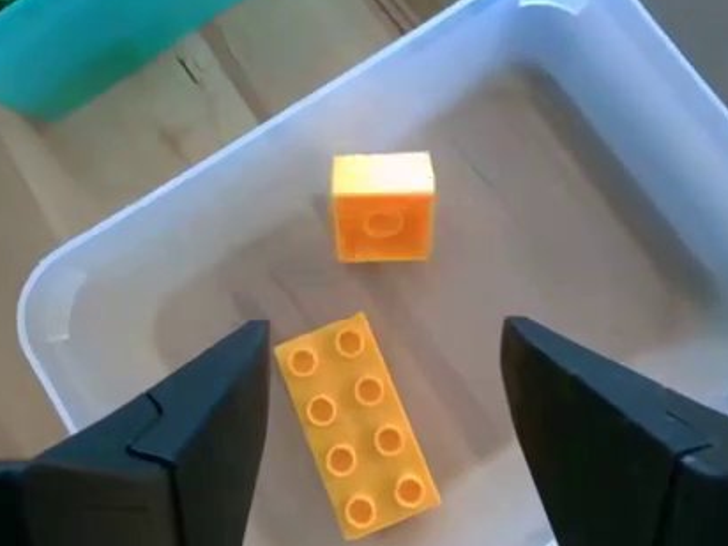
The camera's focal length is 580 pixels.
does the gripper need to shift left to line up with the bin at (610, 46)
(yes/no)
No.

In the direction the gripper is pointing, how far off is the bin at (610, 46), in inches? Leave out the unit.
4.4

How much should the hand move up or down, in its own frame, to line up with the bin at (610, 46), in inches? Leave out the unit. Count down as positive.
-2.0

